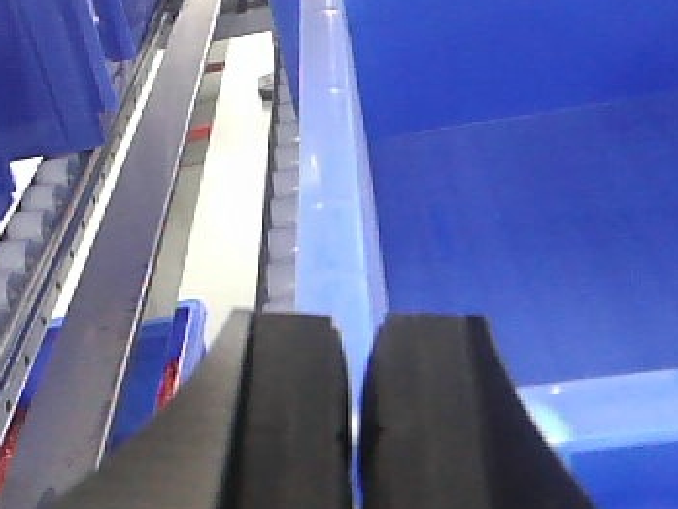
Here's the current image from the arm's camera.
Work out how far pixel [24, 304] is from pixel [465, 212]. Measure in cm.
Answer:
25.6cm.
Pixel [610, 121] is how far from the camera? Measure in cm.
Answer:
56.5cm.
Could you estimate how far pixel [261, 278] is from the camera? Measure in cm.
Answer:
55.8cm.
